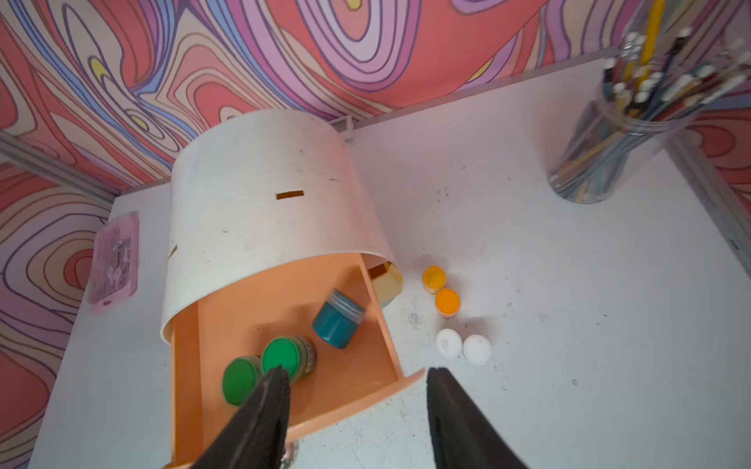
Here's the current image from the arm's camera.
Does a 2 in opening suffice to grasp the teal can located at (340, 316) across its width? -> Yep
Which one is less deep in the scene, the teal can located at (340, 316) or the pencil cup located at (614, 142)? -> teal can
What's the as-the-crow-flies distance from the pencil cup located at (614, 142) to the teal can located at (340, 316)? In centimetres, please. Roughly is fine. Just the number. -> 33
